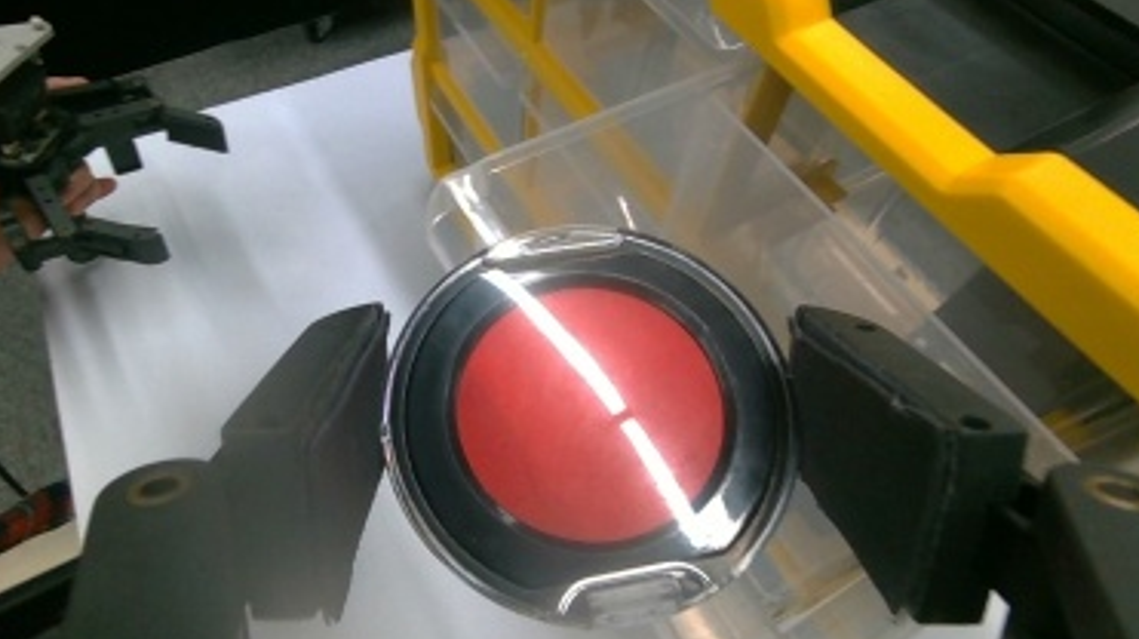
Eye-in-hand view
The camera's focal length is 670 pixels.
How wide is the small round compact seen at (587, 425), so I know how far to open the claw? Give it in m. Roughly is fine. 0.06
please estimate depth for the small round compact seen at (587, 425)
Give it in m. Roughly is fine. 0.10
